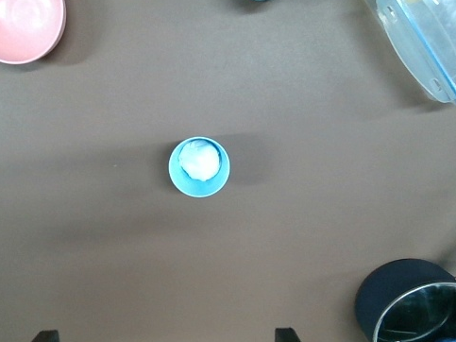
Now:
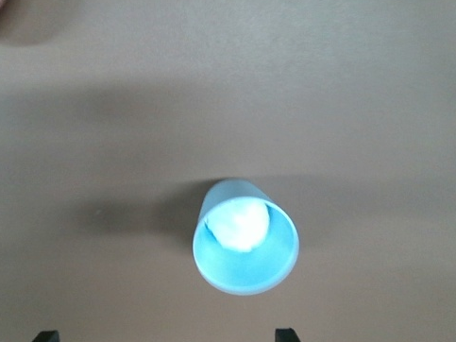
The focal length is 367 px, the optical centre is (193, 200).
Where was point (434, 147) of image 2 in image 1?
[324, 110]
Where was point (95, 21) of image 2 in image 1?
[110, 48]
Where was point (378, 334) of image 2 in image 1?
[310, 246]
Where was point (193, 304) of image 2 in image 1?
[179, 228]
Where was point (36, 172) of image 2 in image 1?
[76, 142]
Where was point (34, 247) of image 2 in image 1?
[75, 193]
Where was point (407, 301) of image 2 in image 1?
[326, 219]
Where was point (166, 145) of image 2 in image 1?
[155, 119]
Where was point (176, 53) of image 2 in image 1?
[157, 63]
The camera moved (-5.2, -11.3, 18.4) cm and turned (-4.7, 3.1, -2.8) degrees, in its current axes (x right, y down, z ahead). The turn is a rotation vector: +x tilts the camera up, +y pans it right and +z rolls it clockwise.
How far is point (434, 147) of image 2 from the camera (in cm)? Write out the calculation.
In image 1: (324, 110)
Lens distortion: small
Without the rotation = (324, 110) rotated by (4.7, -3.1, 2.8) degrees = (310, 85)
Disparity in x = 310 - 434 = -124 px
Pixels from centre = 310 - 193 = 117 px
Depth = (focal length × move right - pixels from centre × move ahead) / disparity = (367 × (-5.2) - 117 × 18.4) / (-124) = (-1908.4 - 2152.8) / (-124) = -4061.2 / (-124) = 32.8 cm
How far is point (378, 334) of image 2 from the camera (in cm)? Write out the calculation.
In image 1: (310, 246)
Lens distortion: small
Without the rotation = (310, 246) rotated by (4.7, -3.1, 2.8) degrees = (286, 220)
Disparity in y = 220 - 334 = -114 px
Pixels from centre = 220 - 200 = 20 px
Depth = (focal length × move down - pixels from centre × move ahead) / disparity = (367 × (-11.3) - 20 × 18.4) / (-114) = (-4147.1 - 368) / (-114) = -4515.1 / (-114) = 39.6 cm
